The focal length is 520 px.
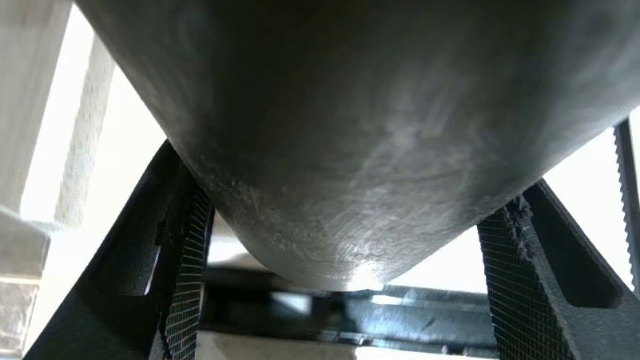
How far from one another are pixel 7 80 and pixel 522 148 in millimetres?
261

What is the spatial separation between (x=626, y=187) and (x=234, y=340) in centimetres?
22.0

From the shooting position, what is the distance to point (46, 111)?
284 mm

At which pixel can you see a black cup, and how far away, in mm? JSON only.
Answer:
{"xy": [361, 114], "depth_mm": 52}

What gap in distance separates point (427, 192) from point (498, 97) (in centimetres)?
2.3

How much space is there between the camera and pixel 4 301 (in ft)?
1.76

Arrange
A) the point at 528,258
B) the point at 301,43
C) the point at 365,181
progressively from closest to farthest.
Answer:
the point at 301,43 < the point at 365,181 < the point at 528,258

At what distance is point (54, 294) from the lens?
290 mm

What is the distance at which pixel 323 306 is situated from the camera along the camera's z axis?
9.65 inches

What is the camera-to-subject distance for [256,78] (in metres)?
0.05

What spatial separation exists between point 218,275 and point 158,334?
0.17m

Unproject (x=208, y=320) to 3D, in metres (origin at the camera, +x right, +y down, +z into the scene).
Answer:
(-0.055, 0.068, 0.251)

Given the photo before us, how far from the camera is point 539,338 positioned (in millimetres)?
87

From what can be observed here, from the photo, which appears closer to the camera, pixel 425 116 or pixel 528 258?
pixel 425 116

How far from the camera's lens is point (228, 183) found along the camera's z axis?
0.08 meters

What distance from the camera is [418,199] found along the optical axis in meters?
0.07

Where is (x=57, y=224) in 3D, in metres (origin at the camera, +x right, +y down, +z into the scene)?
(-0.147, 0.025, 0.282)

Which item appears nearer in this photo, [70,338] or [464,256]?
[70,338]
